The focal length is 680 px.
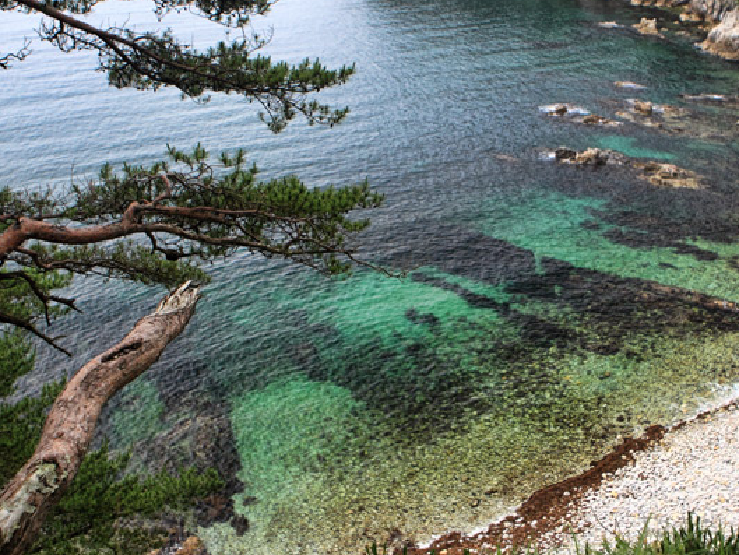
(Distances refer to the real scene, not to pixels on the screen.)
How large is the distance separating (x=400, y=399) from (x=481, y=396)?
224 centimetres

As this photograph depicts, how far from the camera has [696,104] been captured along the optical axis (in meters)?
39.8

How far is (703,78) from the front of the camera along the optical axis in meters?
44.2

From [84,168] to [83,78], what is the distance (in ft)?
62.7

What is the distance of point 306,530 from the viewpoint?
49.9 feet

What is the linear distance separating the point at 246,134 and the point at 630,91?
24519 millimetres

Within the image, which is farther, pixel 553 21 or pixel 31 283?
pixel 553 21

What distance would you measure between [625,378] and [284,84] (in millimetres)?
13096

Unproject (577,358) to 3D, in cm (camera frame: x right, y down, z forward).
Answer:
(614, 236, 1953)

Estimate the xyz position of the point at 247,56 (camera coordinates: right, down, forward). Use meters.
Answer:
(-1.76, -3.28, 10.23)

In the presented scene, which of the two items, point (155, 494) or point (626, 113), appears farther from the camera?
point (626, 113)

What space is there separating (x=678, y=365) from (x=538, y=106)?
26.4m

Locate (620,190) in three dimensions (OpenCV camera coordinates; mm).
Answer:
(11570, -3979, 30106)

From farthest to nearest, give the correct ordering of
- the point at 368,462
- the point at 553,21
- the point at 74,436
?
the point at 553,21 > the point at 368,462 > the point at 74,436

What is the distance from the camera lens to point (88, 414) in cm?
568

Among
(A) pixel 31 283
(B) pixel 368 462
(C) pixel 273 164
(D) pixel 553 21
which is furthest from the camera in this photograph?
(D) pixel 553 21

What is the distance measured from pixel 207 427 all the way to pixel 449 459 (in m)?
6.48

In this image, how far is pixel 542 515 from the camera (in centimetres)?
1472

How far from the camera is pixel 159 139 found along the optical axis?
126ft

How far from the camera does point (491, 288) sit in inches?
939

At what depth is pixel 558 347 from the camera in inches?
794

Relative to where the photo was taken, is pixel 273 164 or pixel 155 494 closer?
pixel 155 494

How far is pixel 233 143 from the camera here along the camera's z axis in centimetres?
3846
